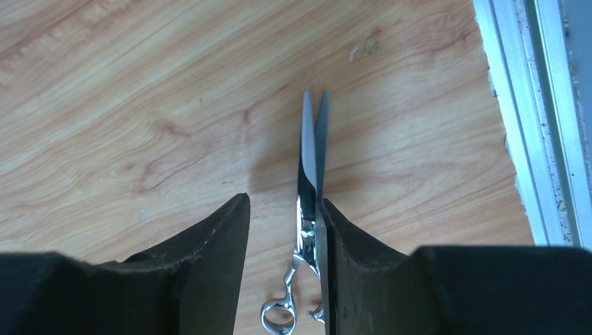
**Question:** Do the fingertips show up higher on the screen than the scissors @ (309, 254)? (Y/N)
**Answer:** Y

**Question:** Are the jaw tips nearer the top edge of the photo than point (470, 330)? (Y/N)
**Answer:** Y

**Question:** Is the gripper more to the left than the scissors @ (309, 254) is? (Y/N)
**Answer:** Y

